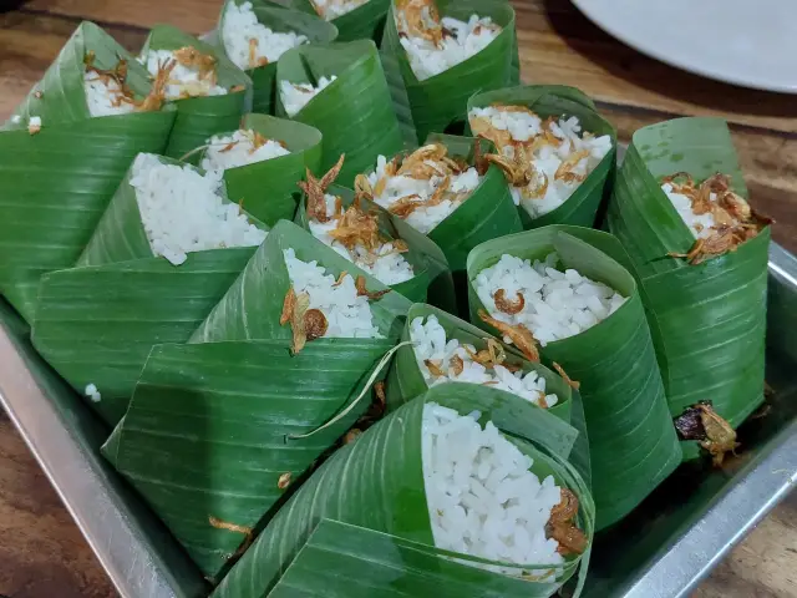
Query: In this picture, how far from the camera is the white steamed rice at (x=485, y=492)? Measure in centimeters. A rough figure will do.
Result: 34 cm
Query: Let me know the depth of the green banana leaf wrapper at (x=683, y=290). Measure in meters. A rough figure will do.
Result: 0.42 m
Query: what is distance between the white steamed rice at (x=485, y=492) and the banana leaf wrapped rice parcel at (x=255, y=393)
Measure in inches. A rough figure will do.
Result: 4 in
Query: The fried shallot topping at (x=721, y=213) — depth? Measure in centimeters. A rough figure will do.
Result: 44 cm
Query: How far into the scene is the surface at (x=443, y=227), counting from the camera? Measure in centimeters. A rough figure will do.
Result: 43 cm
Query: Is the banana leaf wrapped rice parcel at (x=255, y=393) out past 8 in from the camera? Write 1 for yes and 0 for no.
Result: 1
